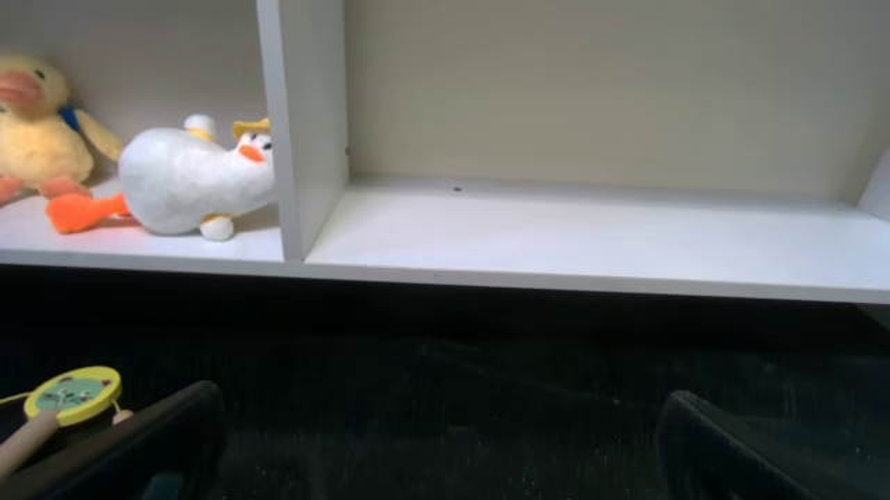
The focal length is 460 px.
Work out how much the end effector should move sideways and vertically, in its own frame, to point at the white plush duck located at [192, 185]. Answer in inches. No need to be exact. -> left 7 and down 1
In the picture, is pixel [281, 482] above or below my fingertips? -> below
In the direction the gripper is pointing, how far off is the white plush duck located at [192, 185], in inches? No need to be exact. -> 8
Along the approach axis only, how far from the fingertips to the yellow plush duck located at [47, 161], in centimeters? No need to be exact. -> 27
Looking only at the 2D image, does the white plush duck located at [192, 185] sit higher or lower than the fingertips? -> higher
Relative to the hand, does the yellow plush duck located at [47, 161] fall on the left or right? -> left
